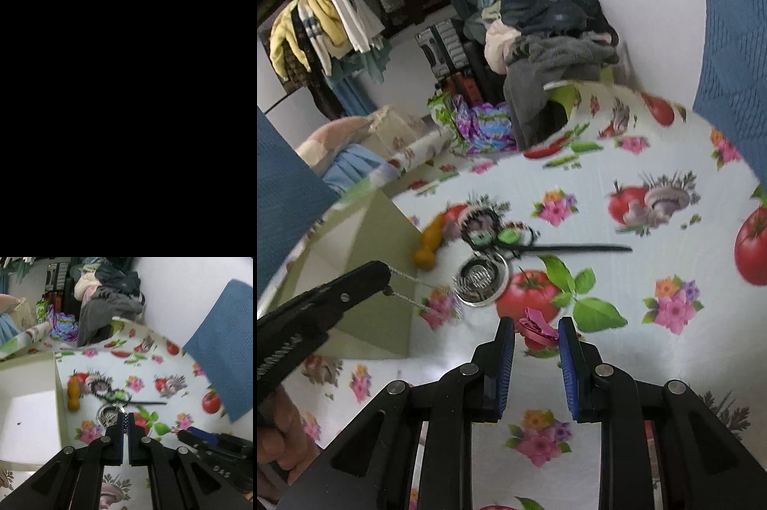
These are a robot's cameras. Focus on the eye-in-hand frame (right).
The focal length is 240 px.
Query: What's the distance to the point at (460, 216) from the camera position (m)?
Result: 0.334
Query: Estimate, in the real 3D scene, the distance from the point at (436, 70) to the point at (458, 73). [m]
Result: 0.158
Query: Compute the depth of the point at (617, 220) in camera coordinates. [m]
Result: 0.252
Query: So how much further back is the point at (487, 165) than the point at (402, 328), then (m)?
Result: 0.135
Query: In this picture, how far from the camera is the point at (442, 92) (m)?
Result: 1.329
